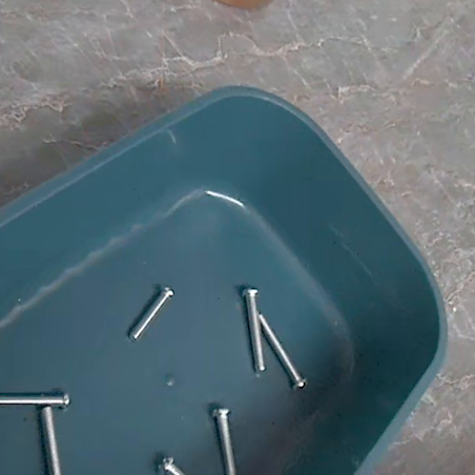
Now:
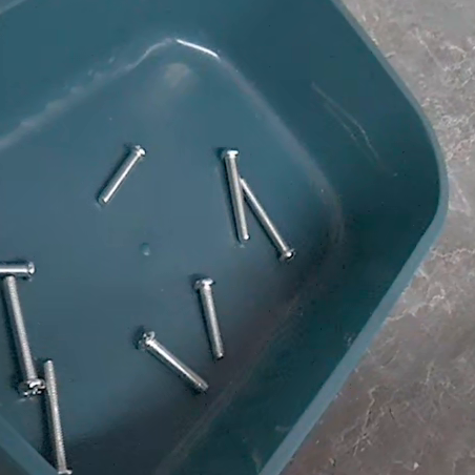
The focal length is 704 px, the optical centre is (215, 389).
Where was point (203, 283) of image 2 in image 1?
[220, 411]
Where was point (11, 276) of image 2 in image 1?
[48, 407]
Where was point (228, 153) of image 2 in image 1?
[249, 292]
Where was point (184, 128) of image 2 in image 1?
[209, 269]
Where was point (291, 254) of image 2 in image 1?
[303, 384]
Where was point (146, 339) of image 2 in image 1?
[165, 464]
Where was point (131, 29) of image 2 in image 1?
[166, 186]
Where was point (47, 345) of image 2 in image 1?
[76, 469]
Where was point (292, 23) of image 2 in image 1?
[309, 181]
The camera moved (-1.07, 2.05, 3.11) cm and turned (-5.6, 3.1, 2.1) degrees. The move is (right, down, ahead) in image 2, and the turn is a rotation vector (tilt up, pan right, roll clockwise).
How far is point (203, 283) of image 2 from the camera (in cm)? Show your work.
In image 1: (220, 411)
Lens distortion: small, but non-square pixels can throw off triangulation
Estimated depth ≈ 30.6 cm
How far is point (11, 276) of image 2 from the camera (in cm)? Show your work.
In image 1: (48, 407)
Lens distortion: small, but non-square pixels can throw off triangulation
Estimated depth ≈ 26.5 cm
